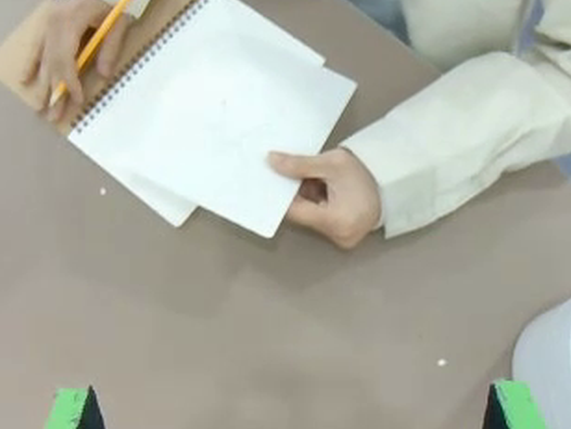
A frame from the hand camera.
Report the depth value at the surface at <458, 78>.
~544 millimetres.

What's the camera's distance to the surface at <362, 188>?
~516 millimetres.

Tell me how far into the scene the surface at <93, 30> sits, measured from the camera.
~608 millimetres.

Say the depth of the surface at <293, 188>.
~541 millimetres.

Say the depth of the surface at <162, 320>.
~552 millimetres.

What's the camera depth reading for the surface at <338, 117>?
~601 millimetres.

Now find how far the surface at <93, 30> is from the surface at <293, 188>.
~253 millimetres.

